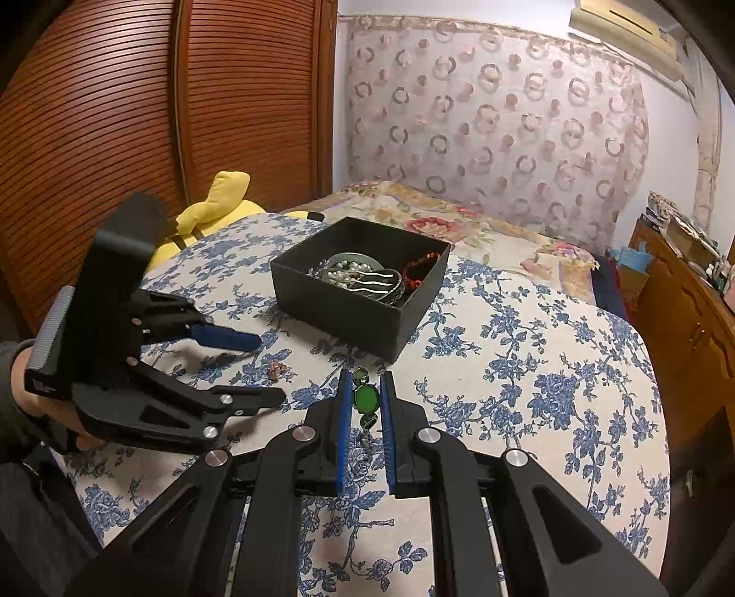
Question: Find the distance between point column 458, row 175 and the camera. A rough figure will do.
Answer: Roughly 183 centimetres from the viewpoint.

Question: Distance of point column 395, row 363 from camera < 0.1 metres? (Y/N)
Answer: N.

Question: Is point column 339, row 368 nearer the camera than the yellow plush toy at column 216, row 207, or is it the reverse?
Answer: Point column 339, row 368 is in front.

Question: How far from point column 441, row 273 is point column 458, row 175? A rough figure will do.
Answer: It comes to 191 centimetres.

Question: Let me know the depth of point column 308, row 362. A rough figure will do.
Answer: Around 23 centimetres.

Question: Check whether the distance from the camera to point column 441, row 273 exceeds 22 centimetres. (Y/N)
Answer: Y.

